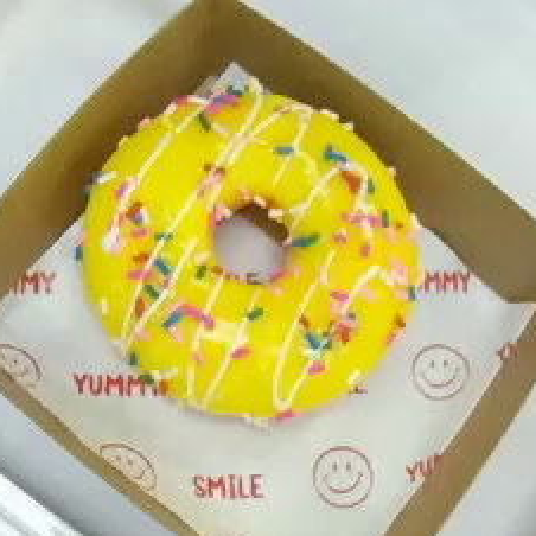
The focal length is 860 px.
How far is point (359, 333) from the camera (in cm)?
22.2
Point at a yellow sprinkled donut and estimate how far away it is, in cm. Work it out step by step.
Position in the image: (262, 352)
Endpoints: (138, 130), (360, 380)
Size in the image = √((360 - 138)² + (380 - 130)²) = 334 px
True size ≈ 9.0 cm
Distance = focal length × true size / size in the image = 860 × 9.0 / 334 = 23.2 cm
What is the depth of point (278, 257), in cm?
25.4
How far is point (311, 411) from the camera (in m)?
0.248
